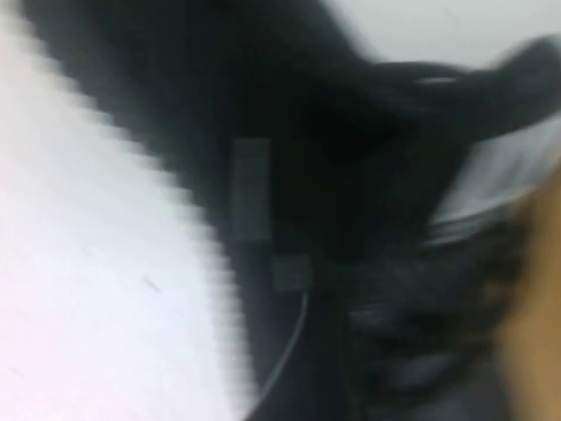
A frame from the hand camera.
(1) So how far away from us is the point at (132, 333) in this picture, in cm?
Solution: 44.9 cm
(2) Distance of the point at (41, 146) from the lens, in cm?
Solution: 47.0 cm
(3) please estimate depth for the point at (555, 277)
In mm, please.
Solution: 550 mm
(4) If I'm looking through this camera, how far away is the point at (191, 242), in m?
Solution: 0.480 m
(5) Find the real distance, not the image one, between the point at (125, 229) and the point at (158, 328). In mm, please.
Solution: 71 mm
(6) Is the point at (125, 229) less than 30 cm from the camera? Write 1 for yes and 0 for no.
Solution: 0
